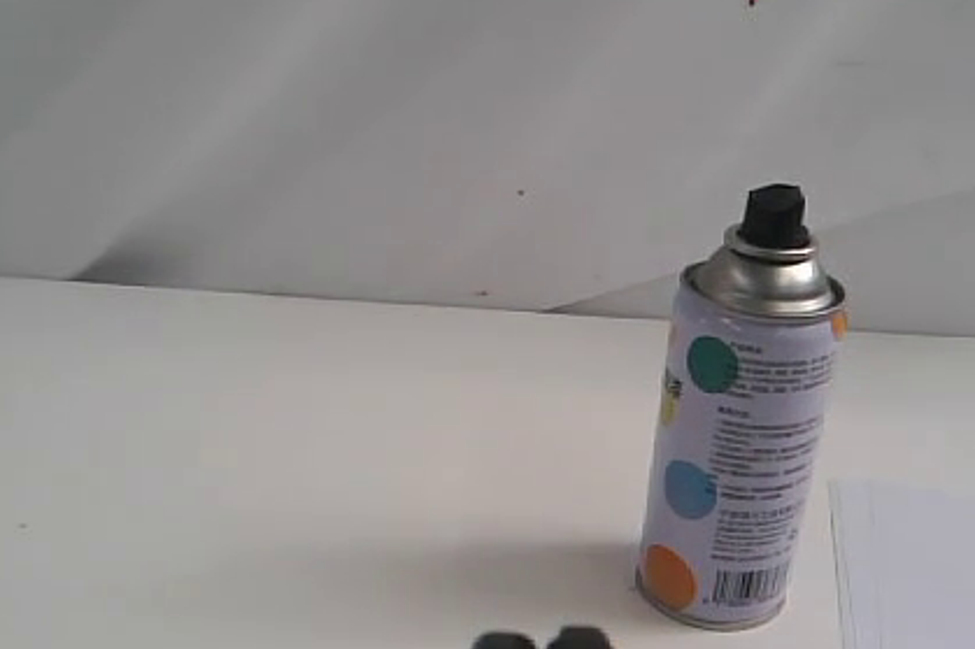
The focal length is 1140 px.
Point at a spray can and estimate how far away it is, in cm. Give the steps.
Position in the image: (741, 459)
Edge pixels: (714, 629), (777, 185)
Span in pixels = √((777 − 714)² + (629 − 185)²) = 448 px
Physical span ≈ 16.6 cm
Depth = focal length × physical span ÷ span in pixels = 1140 × 16.6 ÷ 448 = 42.2 cm
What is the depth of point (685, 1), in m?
0.60
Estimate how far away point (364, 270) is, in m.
0.69
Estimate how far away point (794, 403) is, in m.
0.39
